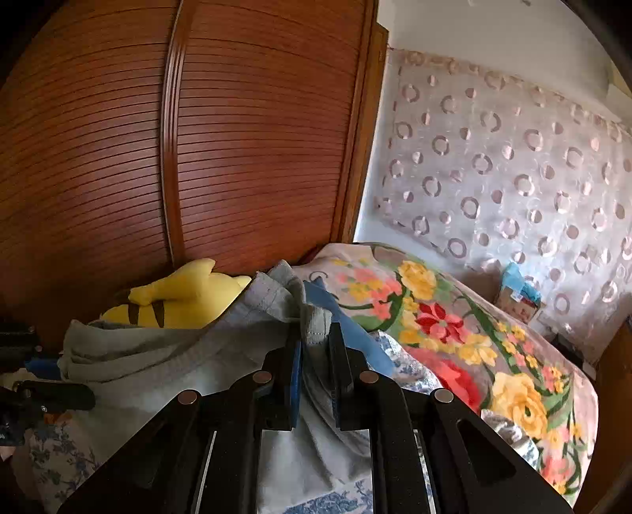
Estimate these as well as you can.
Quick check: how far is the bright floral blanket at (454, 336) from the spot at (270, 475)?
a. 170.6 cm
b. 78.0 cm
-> b
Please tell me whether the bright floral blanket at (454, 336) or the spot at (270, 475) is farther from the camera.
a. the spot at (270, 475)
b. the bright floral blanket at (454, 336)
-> b
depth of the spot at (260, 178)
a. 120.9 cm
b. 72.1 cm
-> b
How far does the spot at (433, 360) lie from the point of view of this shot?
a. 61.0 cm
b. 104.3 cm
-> a
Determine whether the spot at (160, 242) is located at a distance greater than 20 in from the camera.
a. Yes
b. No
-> a
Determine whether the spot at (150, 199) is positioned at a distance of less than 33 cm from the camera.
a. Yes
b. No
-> b
